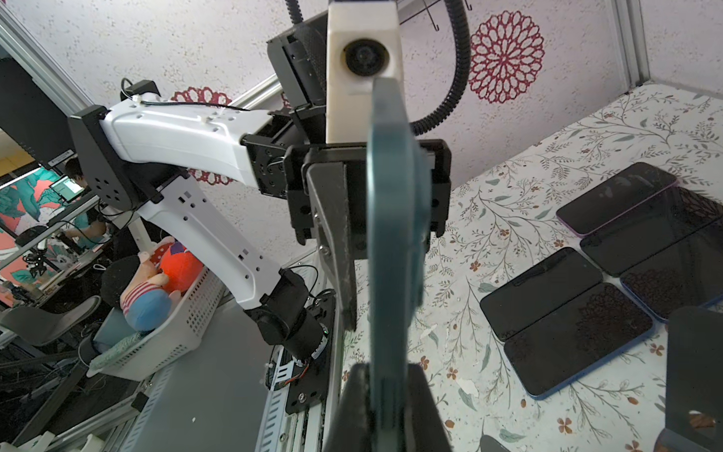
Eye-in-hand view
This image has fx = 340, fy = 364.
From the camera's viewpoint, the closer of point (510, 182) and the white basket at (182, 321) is point (510, 182).
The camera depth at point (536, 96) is 69 cm.
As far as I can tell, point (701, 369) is 20 cm from the camera.
